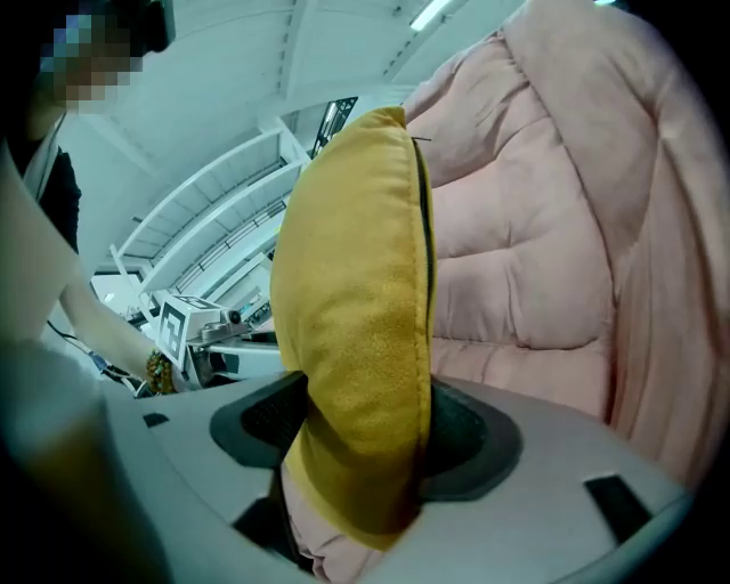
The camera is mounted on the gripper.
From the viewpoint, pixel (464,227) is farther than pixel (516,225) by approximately 3 inches.
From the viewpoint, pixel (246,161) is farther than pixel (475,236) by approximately 43 inches.
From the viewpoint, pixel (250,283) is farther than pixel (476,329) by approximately 11 inches.
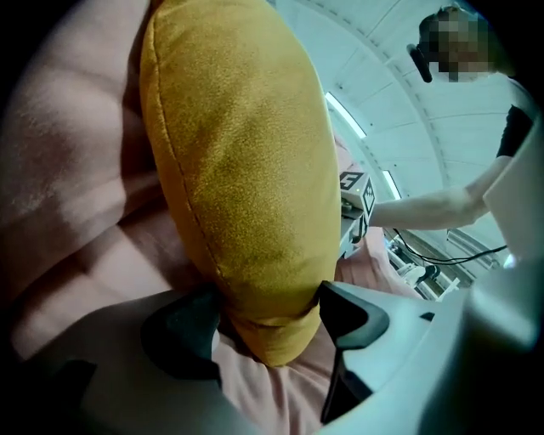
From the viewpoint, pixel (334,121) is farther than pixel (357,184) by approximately 113 inches.
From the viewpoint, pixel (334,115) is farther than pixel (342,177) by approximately 92 inches.
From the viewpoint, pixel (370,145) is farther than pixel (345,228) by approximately 99 inches.
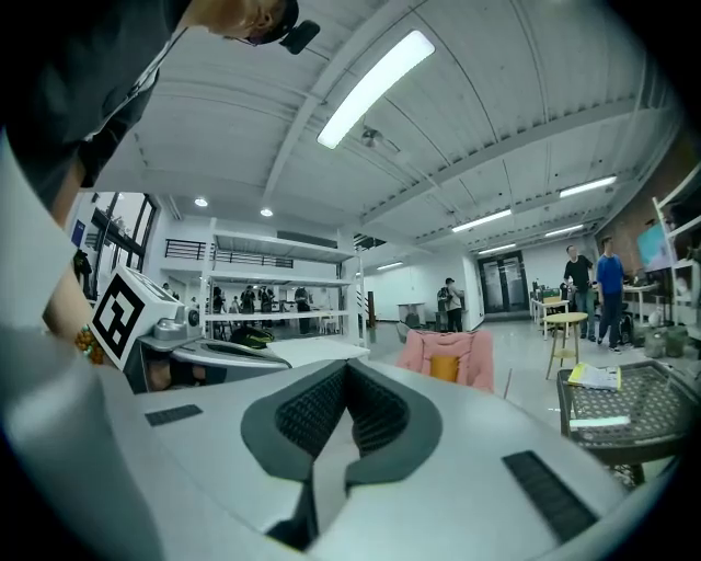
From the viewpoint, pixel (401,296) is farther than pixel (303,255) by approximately 144 inches.
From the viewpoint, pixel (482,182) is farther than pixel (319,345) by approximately 27 inches.
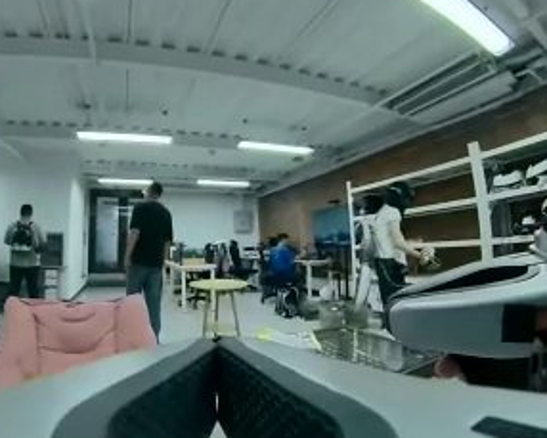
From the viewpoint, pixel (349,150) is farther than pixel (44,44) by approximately 147 inches.
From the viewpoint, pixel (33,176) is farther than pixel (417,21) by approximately 68 inches.
